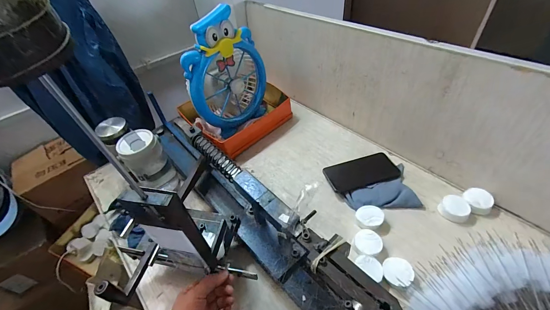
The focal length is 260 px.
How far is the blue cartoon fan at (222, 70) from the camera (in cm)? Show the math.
Edge pixels: (200, 18), (244, 124)
Actual size ≈ 29.8 cm
Apparent size = sqrt((244 - 200)^2 + (124 - 18)^2) = 115 px
Depth = focal length * actual size / apparent size = 260 * 29.8 / 115 = 67.4 cm
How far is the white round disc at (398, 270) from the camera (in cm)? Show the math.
Edge pixels: (383, 272), (414, 272)
Actual size ≈ 5.3 cm
Apparent size = 414 - 383 = 31 px
Depth = focal length * actual size / apparent size = 260 * 5.3 / 31 = 44.5 cm
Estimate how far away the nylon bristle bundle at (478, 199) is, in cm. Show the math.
Edge pixels: (463, 198), (493, 198)
Actual size ≈ 5.9 cm
Apparent size = 493 - 463 = 30 px
Depth = focal length * actual size / apparent size = 260 * 5.9 / 30 = 51.1 cm
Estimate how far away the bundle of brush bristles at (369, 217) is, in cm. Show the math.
Edge pixels: (355, 217), (384, 217)
Actual size ≈ 5.7 cm
Apparent size = 384 - 355 = 29 px
Depth = focal length * actual size / apparent size = 260 * 5.7 / 29 = 51.1 cm
